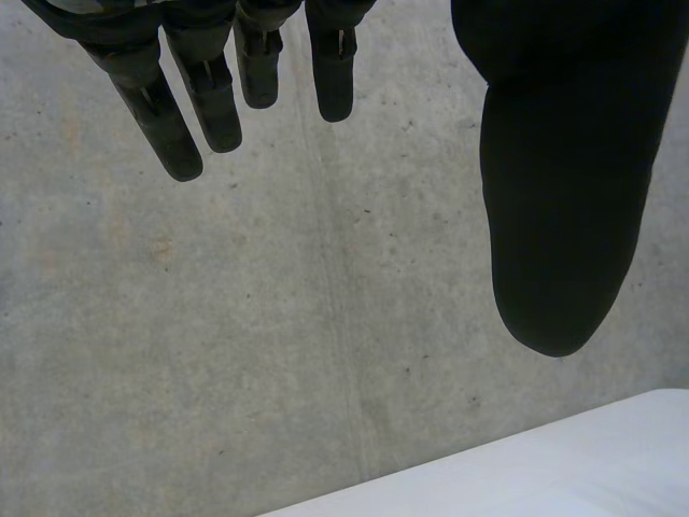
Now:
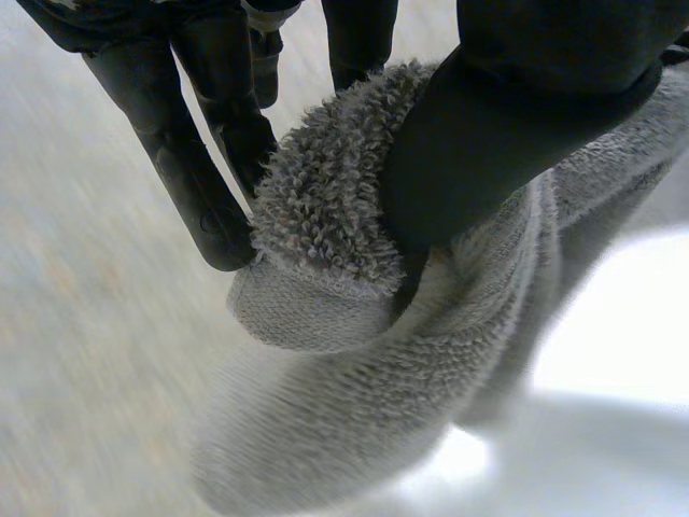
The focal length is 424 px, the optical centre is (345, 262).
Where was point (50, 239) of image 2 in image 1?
[123, 195]
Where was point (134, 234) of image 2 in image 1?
[199, 217]
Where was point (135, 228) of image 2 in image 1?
[202, 212]
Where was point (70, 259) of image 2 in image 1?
[134, 219]
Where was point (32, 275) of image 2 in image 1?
[95, 222]
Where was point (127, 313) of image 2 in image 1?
[164, 289]
